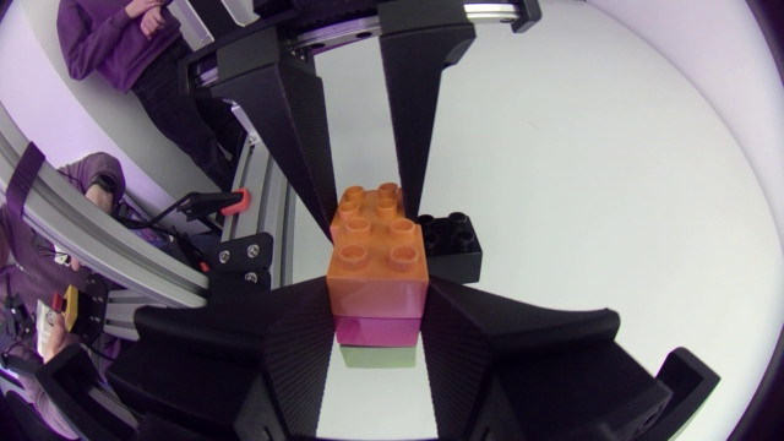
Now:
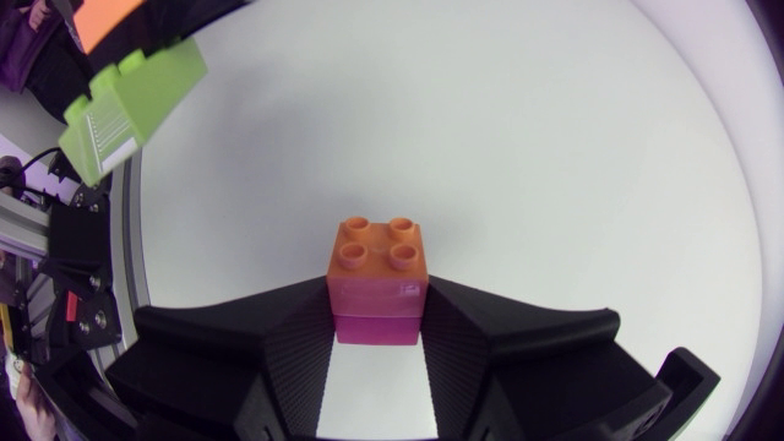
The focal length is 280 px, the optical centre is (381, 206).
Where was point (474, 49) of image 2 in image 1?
[596, 197]
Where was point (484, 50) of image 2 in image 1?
[603, 198]
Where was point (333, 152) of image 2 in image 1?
[490, 283]
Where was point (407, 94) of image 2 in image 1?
[546, 240]
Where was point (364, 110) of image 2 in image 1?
[514, 250]
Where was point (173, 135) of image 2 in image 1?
hidden
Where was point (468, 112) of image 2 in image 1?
[587, 259]
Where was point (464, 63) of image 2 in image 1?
[588, 211]
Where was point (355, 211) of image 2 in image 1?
hidden
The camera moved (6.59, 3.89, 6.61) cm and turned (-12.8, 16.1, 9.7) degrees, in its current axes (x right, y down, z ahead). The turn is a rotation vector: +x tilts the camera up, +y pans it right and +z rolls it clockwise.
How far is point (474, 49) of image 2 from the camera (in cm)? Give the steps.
Same point in image 1: (596, 197)
Lens distortion: too large to triangulate
Estimated depth ≈ 21.1 cm
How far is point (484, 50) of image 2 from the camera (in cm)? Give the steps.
Same point in image 1: (603, 198)
Lens distortion: too large to triangulate
Estimated depth ≈ 21.1 cm
